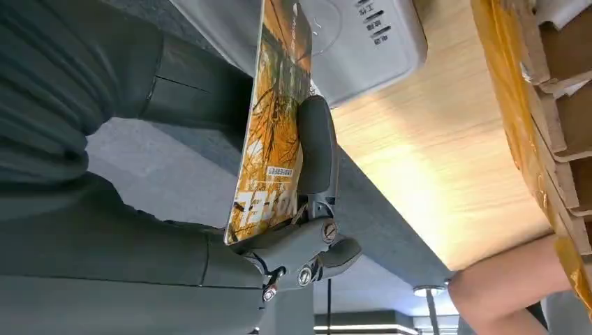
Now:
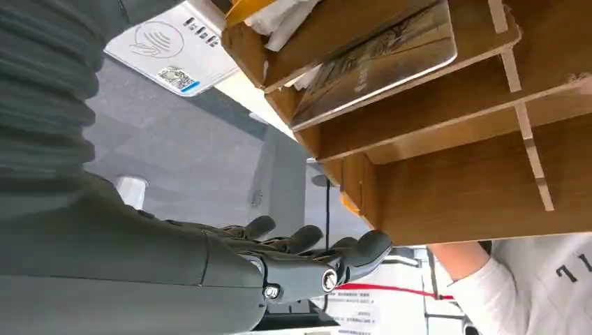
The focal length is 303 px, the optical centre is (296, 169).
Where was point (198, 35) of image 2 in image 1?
[364, 25]
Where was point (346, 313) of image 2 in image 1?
out of view
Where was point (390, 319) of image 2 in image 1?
out of view
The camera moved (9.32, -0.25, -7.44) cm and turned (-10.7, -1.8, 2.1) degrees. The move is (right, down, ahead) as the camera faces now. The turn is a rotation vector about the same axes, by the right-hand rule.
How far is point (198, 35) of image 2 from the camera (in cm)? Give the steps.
In image 1: (364, 25)
Lens distortion: small
With the camera's turn undone = (364, 25) rotated by (10.7, 1.8, -2.1) degrees = (376, -57)
Disparity in x = 376 - 198 = 178 px
Pixels from centre = 376 - 296 = 80 px
Depth = (focal length * move right - pixels from centre * move ahead) / disparity = (303 * 9.32 - 80 * (-7.44)) / 178 = (2823.96 - (-595.2)) / 178 = 3419.16 / 178 = 19.2 cm
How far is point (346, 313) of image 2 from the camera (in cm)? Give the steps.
In image 1: out of view, so can't triangulate
Depth by eye ~ 517.3 cm
